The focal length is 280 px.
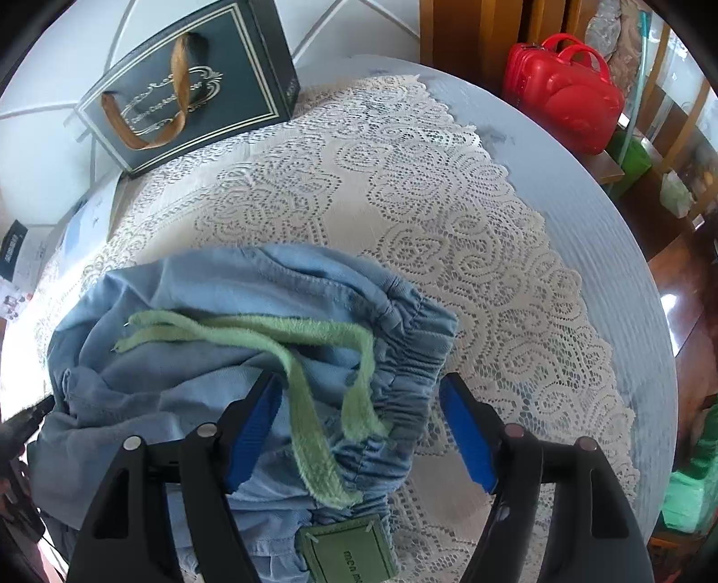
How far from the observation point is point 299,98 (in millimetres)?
303

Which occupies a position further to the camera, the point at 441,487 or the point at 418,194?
the point at 418,194

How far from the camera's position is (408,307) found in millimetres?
146

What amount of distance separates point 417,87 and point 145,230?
0.386 metres

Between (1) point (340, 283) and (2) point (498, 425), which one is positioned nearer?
(2) point (498, 425)

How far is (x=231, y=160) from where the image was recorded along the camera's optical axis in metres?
0.267

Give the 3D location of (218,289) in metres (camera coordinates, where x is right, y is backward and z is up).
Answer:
(-0.082, -0.147, 0.002)

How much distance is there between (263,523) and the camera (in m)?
0.101

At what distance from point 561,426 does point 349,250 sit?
0.196 meters

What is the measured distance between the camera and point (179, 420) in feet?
0.422

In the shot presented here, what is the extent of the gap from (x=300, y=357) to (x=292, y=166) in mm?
193

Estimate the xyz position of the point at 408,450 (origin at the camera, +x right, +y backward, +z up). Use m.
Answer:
(0.024, -0.117, -0.077)

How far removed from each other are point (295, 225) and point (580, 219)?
0.839ft

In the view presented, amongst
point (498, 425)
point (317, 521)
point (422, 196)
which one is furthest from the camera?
point (422, 196)

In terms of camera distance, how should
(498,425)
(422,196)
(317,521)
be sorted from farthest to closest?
(422,196), (317,521), (498,425)

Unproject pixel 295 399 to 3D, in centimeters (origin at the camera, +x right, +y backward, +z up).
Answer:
(-2.9, -11.7, -4.9)

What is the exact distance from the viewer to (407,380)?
133 millimetres

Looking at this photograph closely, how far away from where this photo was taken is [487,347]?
160mm

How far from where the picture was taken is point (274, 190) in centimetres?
23.5

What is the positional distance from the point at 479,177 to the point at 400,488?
248 millimetres

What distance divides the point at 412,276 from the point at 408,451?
11.1 cm

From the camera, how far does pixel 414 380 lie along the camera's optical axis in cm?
13.4

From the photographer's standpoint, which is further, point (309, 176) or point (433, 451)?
point (309, 176)
